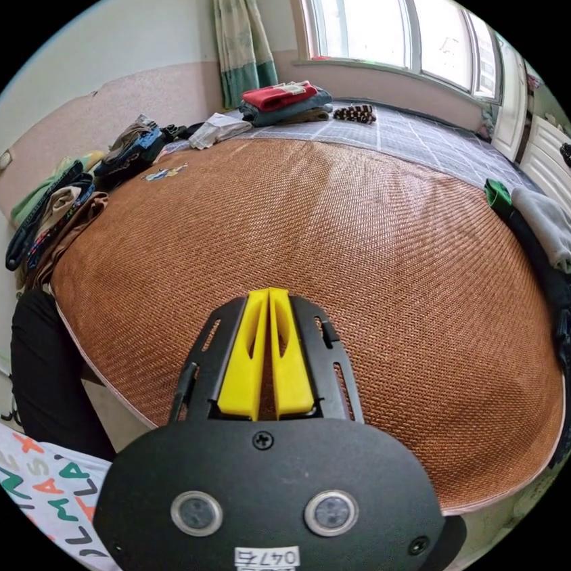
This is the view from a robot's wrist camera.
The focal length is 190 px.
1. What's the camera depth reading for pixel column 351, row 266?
24.6cm.
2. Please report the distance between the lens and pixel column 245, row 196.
35.8cm.
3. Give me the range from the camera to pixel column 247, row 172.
42.5cm.
